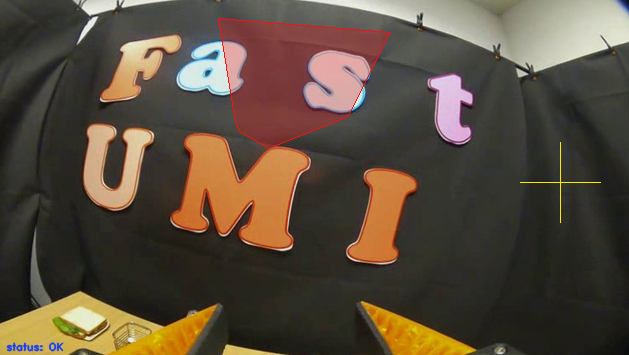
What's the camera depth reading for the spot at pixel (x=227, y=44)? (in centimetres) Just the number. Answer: 74.0
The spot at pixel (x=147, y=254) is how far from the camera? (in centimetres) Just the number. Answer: 67.2
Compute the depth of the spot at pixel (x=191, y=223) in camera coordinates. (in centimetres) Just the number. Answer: 68.6
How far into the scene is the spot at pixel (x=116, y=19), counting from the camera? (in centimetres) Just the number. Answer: 74.4
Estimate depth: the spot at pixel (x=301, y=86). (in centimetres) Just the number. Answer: 72.8
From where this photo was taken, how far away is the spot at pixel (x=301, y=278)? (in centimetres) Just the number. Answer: 70.2
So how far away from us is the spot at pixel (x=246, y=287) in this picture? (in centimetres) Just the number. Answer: 69.2
